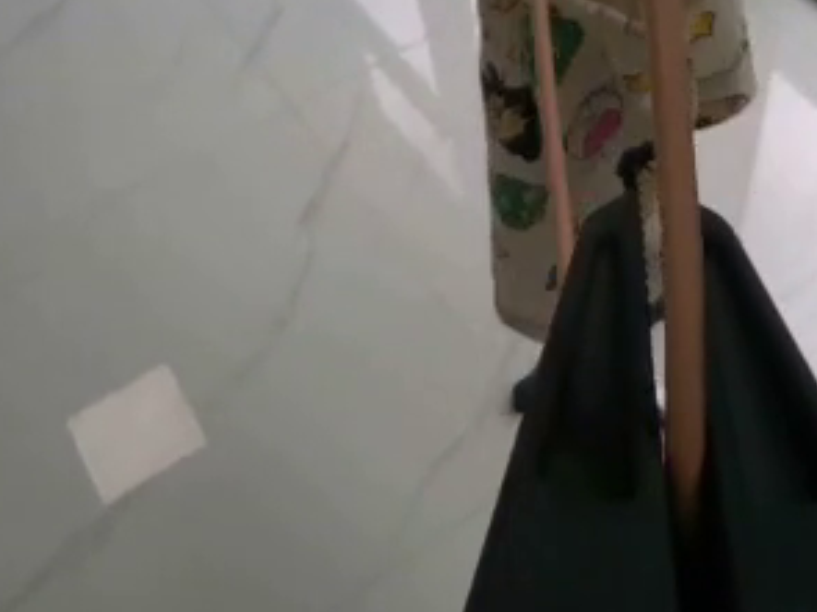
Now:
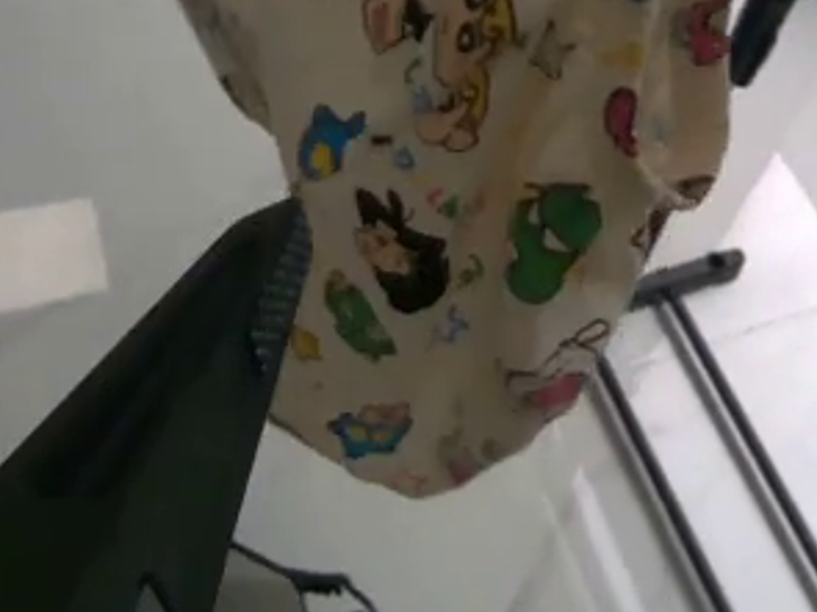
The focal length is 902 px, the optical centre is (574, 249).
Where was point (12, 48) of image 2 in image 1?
[25, 277]
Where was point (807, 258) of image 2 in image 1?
[806, 219]
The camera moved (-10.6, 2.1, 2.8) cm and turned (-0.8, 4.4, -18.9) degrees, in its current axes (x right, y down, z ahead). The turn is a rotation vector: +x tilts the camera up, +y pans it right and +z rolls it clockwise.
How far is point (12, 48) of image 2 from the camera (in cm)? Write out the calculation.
In image 1: (25, 277)
Lens distortion: too large to triangulate
Depth ≈ 128.2 cm
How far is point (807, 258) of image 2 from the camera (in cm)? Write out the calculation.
In image 1: (806, 219)
Lens distortion: small
With the camera's turn undone = (806, 219) rotated by (0.8, -4.4, 18.9) degrees = (734, 272)
Disparity in x = 734 - 807 = -73 px
Pixels from centre = 734 - 574 = 160 px
Depth = (focal length × move right - pixels from centre × move ahead) / disparity = (902 × (-10.6) - 160 × 2.8) / (-73) = (-9561.2 - 448) / (-73) = -10009.2 / (-73) = 137.1 cm
